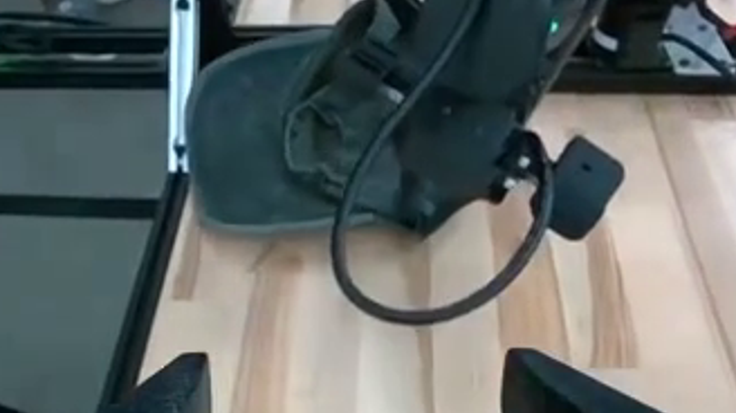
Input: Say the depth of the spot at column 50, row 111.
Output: 2.058 m from the camera.
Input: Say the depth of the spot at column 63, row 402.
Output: 1.385 m from the camera.
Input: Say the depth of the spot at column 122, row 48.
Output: 0.685 m from the camera.
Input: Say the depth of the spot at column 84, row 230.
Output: 1.724 m from the camera.
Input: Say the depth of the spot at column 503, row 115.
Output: 0.389 m from the camera.
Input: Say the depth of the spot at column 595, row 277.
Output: 0.518 m from the camera.
